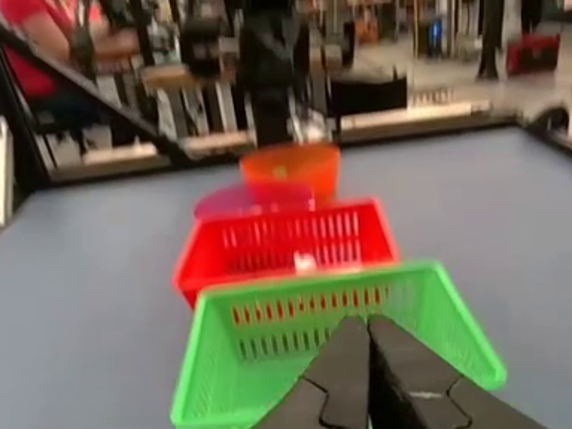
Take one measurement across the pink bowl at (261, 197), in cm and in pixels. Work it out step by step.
Actual size ≈ 11.4 cm
Opposite edges: (197, 203), (311, 192)
Size in pixels = √((311 - 197)² + (203 - 192)²) = 115 px
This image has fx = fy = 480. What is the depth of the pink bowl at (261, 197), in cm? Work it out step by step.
Depth = focal length · actual size / size in pixels = 480 · 11.4 / 115 = 47.6 cm
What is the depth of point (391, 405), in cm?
8.0
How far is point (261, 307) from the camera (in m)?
0.30
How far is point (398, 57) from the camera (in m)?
4.96
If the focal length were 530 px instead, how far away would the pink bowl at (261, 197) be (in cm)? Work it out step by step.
Depth = focal length · actual size / size in pixels = 530 · 11.4 / 115 = 52.5 cm
